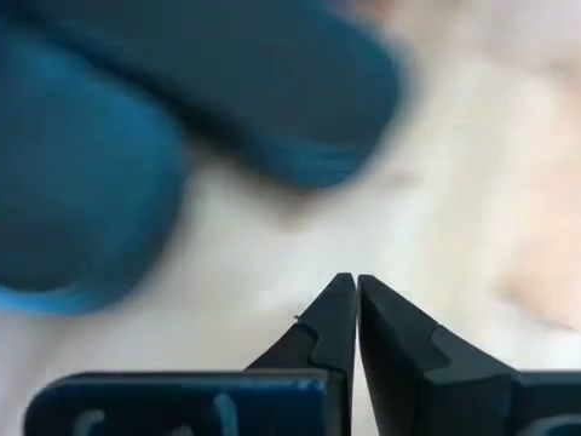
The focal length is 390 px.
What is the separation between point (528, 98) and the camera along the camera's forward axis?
198 mm

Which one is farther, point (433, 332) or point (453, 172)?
point (453, 172)

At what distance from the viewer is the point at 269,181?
0.16 m

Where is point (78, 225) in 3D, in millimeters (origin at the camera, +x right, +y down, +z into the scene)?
(-73, 3, 141)

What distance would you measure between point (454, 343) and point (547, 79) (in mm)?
205

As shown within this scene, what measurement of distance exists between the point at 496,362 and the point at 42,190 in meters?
0.15

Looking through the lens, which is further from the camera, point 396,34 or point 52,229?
point 396,34

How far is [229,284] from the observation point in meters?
0.14

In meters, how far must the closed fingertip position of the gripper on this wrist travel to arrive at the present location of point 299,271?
0.04

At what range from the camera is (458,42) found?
20.1 centimetres

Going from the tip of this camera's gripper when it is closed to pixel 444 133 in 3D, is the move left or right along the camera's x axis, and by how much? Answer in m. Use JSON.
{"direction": "right", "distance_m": 0.055}

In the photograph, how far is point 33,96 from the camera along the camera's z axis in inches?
6.12

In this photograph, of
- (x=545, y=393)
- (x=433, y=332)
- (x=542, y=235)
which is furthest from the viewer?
(x=542, y=235)

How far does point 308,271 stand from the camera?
151mm

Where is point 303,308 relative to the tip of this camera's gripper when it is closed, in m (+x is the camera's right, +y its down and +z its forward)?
(-0.014, 0.014, 0.038)

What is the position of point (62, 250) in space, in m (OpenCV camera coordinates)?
(-0.077, 0.011, 0.138)

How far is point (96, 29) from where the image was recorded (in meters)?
0.16

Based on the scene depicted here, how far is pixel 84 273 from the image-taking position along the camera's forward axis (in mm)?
136

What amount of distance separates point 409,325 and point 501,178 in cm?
13.8

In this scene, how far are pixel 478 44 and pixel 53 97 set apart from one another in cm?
20.3

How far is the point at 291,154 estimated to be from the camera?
0.508 ft

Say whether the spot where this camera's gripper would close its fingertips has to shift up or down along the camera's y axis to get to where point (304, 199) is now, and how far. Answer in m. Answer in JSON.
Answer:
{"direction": "up", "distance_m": 0.028}

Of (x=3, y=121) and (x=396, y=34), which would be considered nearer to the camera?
(x=3, y=121)

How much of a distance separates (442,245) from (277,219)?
0.07 meters

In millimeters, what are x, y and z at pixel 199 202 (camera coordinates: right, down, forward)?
(-34, -6, 152)

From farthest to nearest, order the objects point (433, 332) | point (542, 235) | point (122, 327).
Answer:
1. point (542, 235)
2. point (122, 327)
3. point (433, 332)

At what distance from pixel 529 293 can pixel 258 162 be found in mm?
130
